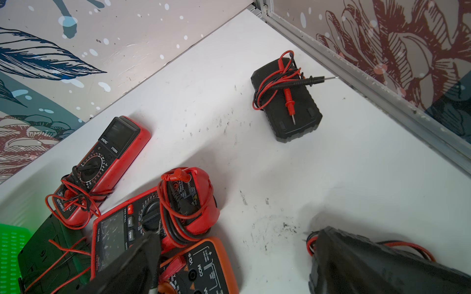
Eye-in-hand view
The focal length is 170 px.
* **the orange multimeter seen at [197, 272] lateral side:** left
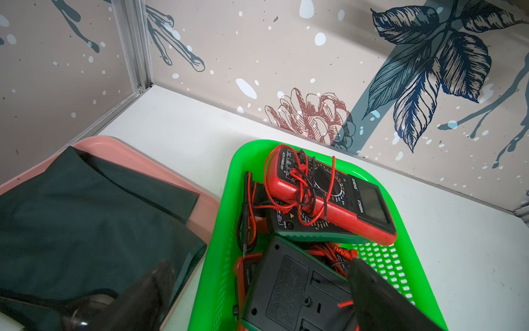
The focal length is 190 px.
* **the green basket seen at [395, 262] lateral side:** right
